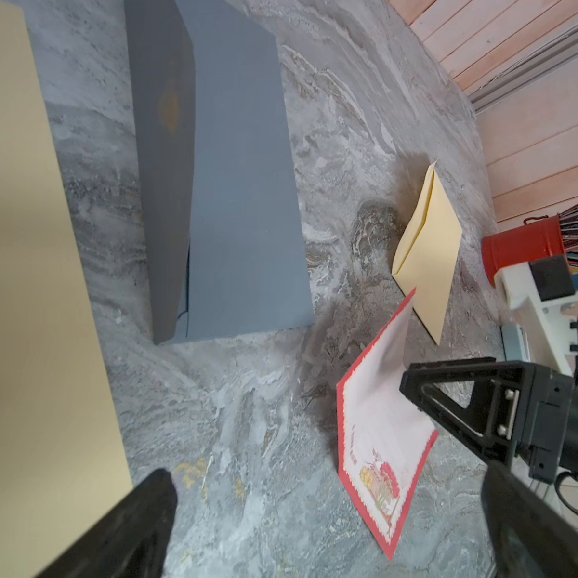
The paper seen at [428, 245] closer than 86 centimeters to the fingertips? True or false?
true
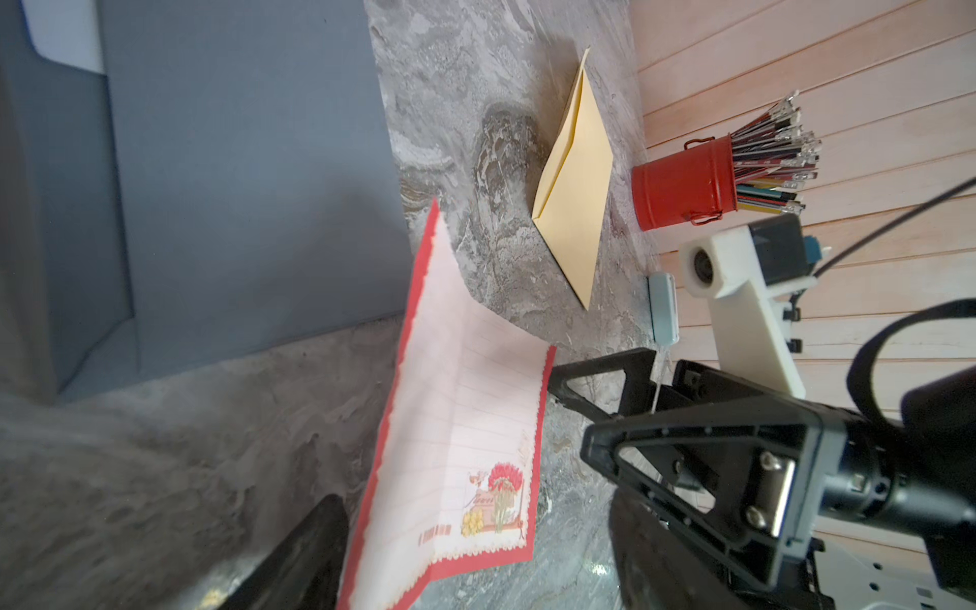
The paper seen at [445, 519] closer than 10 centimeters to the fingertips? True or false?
true
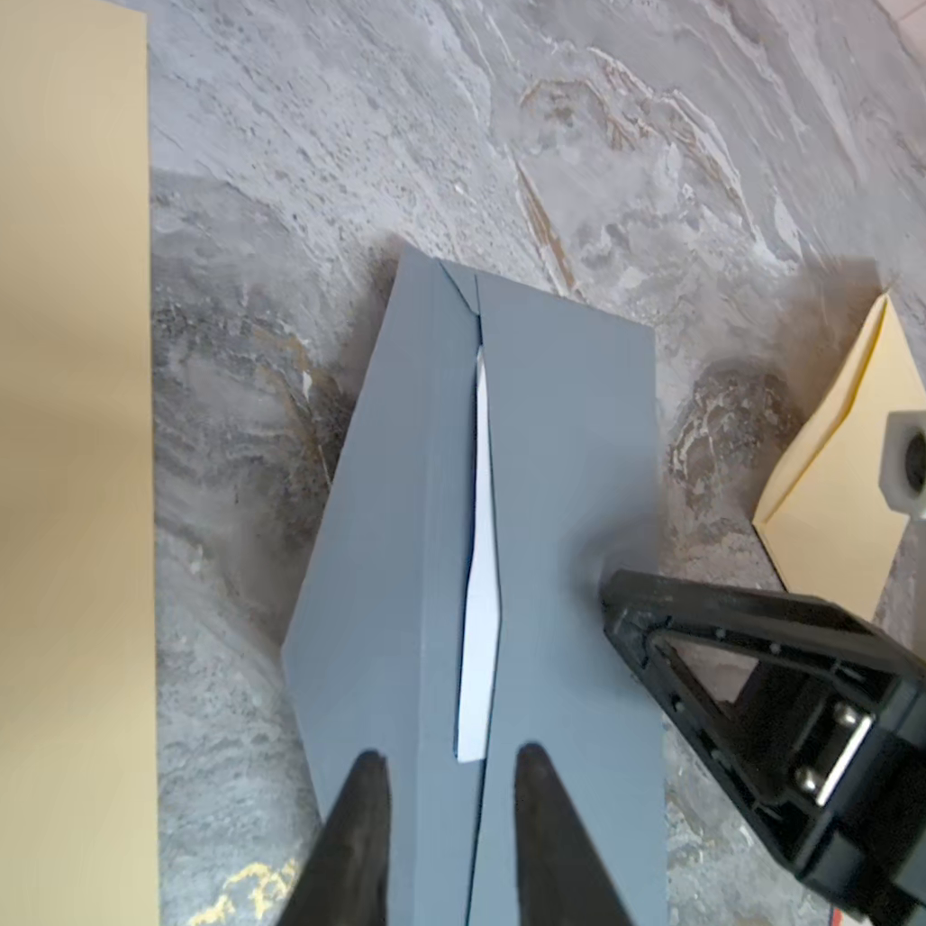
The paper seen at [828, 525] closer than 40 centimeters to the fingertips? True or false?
true
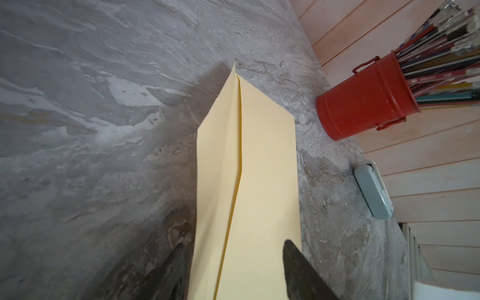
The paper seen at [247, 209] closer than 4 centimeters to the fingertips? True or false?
false
